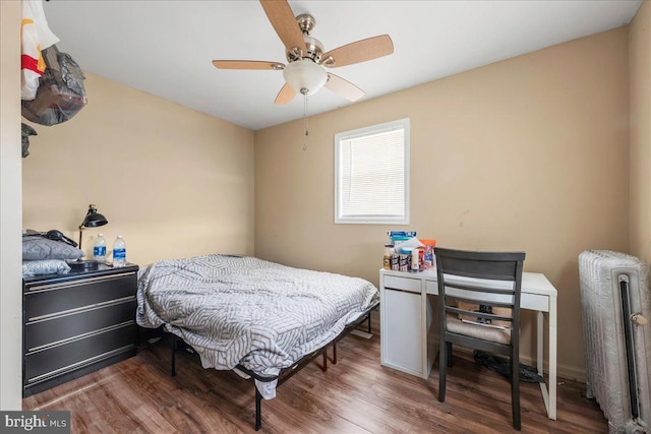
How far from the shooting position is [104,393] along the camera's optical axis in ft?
5.85

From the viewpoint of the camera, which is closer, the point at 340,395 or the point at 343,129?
the point at 340,395

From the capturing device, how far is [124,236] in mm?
2672

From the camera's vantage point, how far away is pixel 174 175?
10.2 feet

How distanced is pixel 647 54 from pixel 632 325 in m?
1.57

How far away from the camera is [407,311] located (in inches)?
80.4

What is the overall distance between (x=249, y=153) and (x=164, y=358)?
282cm

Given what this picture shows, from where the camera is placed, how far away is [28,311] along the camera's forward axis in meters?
1.75

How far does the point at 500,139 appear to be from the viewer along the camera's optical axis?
2.23 m

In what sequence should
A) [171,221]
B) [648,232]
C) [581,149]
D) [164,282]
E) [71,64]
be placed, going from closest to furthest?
[71,64] → [648,232] → [581,149] → [164,282] → [171,221]

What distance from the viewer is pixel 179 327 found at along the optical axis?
1942mm

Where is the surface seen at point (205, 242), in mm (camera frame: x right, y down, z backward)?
(-1590, 338, -3439)

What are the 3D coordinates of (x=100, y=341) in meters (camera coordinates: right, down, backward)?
(-1.80, 0.99, -2.07)

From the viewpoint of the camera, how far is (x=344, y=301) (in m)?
2.10

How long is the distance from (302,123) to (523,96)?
93.8 inches

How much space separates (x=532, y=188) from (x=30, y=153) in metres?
4.13

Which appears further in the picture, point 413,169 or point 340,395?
point 413,169

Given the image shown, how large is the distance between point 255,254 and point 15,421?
124 inches

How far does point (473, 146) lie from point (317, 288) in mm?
1904

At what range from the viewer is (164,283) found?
238 centimetres

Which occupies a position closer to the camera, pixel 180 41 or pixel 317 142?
pixel 180 41

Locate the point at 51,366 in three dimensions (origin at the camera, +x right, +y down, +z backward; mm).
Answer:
(-1941, 1059, -1831)

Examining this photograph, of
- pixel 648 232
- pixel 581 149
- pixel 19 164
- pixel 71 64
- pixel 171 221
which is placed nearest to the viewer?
pixel 19 164
